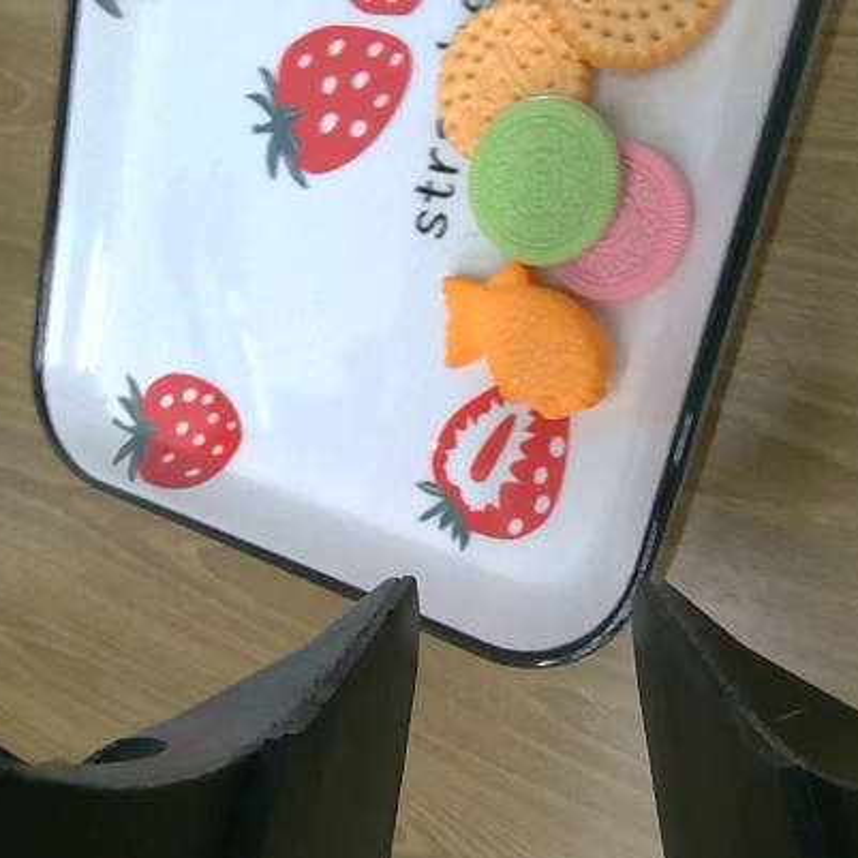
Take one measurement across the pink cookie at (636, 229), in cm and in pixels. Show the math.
Physical span: about 4.1 cm
Edges: (600, 298), (672, 164)
Span in pixels = sqrt((672 - 600)^2 + (298 - 164)^2) = 152 px
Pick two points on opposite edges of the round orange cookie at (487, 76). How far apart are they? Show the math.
Physical span: about 4.1 cm
Edges: (439, 100), (564, 40)
Span in pixels = sqrt((564 - 439)^2 + (100 - 40)^2) = 139 px
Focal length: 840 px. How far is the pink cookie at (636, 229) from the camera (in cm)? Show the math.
Depth = focal length * physical span / span in pixels = 840 * 4.1 / 152 = 22.7 cm
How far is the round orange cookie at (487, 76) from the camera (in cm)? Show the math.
Depth = focal length * physical span / span in pixels = 840 * 4.1 / 139 = 24.8 cm
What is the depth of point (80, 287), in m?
0.33
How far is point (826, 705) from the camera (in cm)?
8.9
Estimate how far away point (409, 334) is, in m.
0.28
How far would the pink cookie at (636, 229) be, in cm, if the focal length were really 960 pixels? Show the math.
Depth = focal length * physical span / span in pixels = 960 * 4.1 / 152 = 25.9 cm
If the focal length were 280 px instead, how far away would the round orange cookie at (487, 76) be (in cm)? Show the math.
Depth = focal length * physical span / span in pixels = 280 * 4.1 / 139 = 8.3 cm
